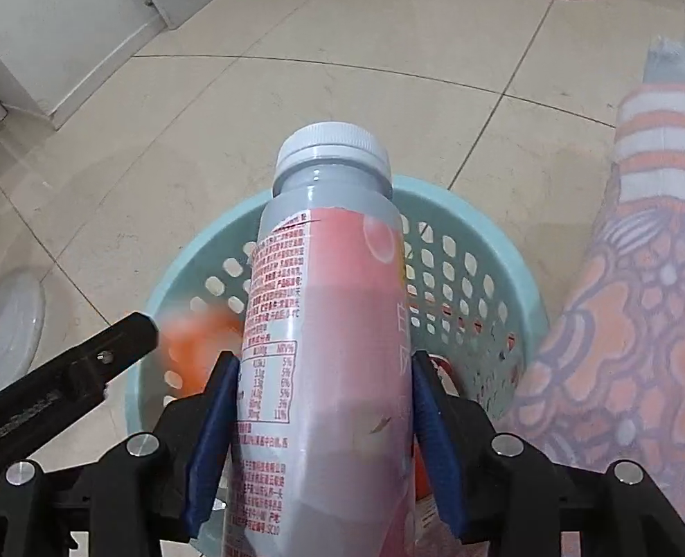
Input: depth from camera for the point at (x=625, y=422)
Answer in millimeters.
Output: Roughly 118 millimeters.
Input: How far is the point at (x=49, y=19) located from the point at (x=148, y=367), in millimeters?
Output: I get 1650 millimeters.
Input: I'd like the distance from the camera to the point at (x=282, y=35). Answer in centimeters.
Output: Around 113.1 centimeters.
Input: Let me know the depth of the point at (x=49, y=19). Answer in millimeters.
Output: That's 1106 millimeters.
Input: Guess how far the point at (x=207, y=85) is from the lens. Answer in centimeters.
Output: Roughly 109.6 centimeters.
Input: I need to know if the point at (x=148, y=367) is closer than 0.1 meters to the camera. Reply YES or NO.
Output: NO
